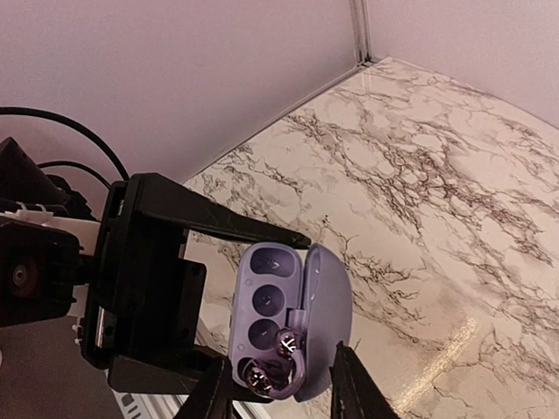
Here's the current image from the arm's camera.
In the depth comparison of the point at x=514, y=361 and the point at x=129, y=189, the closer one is the point at x=129, y=189.
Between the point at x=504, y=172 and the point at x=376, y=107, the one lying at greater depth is the point at x=376, y=107.
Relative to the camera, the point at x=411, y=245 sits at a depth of 38.3 cm.
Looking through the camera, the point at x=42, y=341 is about 40.1 cm away.
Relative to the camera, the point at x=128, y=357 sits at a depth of 12.1 cm.
